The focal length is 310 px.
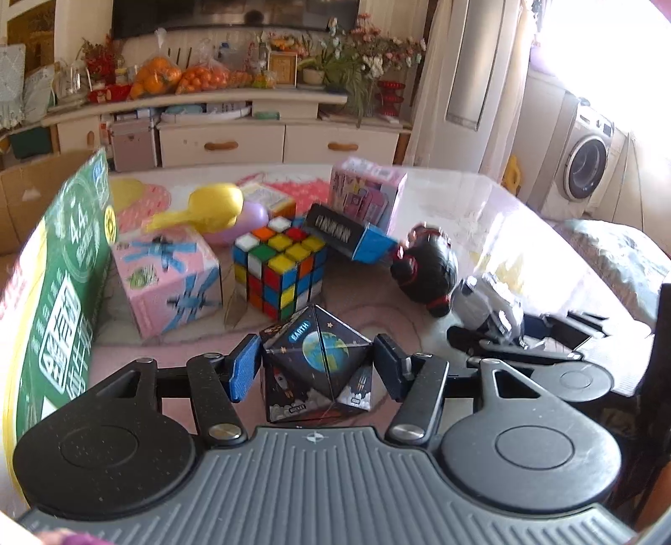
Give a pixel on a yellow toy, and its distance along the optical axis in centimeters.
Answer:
[210,210], 21.0 centimeters

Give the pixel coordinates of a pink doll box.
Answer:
(369, 197)

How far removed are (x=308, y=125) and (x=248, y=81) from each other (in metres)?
0.33

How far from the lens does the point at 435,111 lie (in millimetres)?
1224

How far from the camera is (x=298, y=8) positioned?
107.3 cm

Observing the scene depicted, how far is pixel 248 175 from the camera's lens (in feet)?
1.38

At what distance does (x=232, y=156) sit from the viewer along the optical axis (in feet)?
4.07

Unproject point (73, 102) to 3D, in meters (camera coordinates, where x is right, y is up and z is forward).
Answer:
(-1.119, 0.755, 0.949)

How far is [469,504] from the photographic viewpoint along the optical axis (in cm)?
4.1

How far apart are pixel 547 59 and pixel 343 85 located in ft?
4.25

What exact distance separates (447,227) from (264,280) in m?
0.27

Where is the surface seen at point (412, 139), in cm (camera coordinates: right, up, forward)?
(43.4, 59.4, 132.6)

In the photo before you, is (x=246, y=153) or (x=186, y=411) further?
(x=246, y=153)

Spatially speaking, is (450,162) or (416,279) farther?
(450,162)

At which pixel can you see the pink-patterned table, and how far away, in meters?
(378, 302), 0.254 meters

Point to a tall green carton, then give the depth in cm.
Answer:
[63, 268], 14.5 cm

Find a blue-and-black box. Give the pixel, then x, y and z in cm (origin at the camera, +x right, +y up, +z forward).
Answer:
[352,239], at (2.1, 1.8, 19.2)

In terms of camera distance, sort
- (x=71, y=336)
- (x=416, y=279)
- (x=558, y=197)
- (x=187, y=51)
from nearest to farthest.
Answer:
(x=71, y=336) → (x=416, y=279) → (x=187, y=51) → (x=558, y=197)

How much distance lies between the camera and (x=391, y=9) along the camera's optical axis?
1.15 meters

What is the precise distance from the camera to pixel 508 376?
0.08 metres

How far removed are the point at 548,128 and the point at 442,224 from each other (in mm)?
1720

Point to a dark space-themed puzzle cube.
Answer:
(317, 363)

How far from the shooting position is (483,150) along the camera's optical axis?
1248mm
